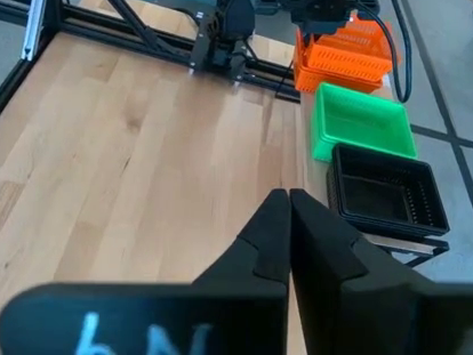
- Measured side to side, is the black basket at 381,184 larger than 8.4 cm?
= yes
- how far is it the green basket at 361,120 to the orange basket at 351,53
Use centimetres. Number only.
= 11.8
